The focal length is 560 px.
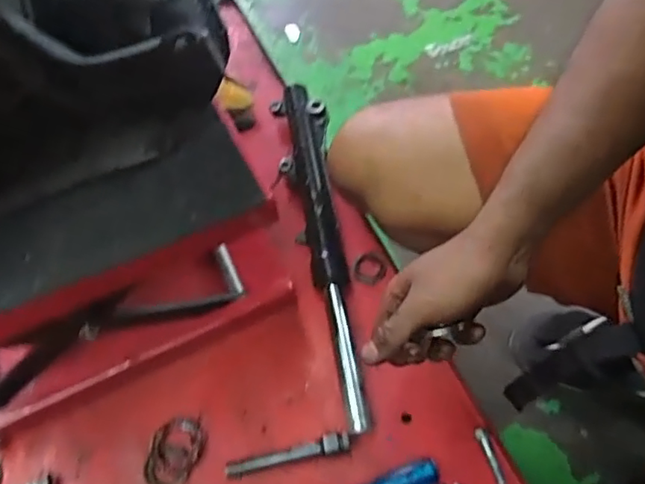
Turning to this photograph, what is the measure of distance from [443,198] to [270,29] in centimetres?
69.6

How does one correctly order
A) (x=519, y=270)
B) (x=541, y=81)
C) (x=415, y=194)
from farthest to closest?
(x=541, y=81), (x=415, y=194), (x=519, y=270)

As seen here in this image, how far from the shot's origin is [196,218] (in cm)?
45.4

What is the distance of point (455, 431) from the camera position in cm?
56.3

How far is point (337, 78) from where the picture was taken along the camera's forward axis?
3.373 ft

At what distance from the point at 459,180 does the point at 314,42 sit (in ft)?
2.03

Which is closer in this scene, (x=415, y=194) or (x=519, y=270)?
(x=519, y=270)

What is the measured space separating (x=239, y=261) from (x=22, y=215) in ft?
0.78

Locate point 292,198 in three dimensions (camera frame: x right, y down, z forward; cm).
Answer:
(-3.7, -5.4, 68.9)

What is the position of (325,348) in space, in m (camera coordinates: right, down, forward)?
(0.004, 0.118, 0.618)

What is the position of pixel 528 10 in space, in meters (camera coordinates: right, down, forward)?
(0.396, -0.444, 1.069)

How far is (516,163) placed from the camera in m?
0.38

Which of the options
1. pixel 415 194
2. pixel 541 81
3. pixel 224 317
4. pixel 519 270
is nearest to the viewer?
pixel 519 270

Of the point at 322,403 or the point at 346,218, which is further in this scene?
the point at 346,218

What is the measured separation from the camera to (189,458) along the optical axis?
55.2 cm

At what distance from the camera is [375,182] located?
565 mm

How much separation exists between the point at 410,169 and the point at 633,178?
0.631 ft

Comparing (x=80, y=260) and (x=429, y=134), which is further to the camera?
(x=429, y=134)

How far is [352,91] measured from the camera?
98.1 centimetres

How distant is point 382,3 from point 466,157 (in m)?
0.85

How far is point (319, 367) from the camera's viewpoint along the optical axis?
0.61m

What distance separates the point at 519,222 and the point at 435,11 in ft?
2.72

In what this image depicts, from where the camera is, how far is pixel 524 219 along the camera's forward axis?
0.38 meters
